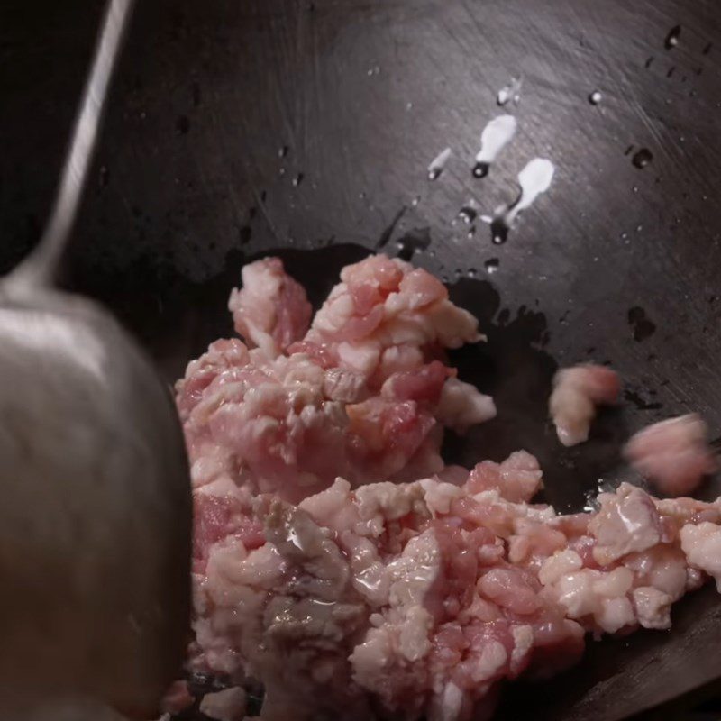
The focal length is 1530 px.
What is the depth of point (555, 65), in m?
0.39
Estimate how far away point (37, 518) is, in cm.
27.0
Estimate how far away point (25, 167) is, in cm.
39.9
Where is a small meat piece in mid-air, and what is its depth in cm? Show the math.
Pixel: (580, 399)
Edge pixels: (558, 437), (602, 366)
Size in pixels = sqrt((602 - 558)^2 + (437 - 366)^2) = 84 px
Real size: about 2.0 cm
Distance from the camera = focal length * real size / size in pixels = 1530 * 2.0 / 84 = 36.4 cm
